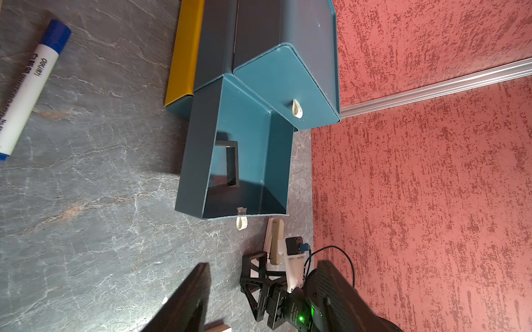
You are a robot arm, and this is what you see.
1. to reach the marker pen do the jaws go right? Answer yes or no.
no
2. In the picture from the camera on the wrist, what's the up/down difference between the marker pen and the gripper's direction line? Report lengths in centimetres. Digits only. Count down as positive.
-11.9
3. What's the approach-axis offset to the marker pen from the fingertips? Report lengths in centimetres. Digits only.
17.5
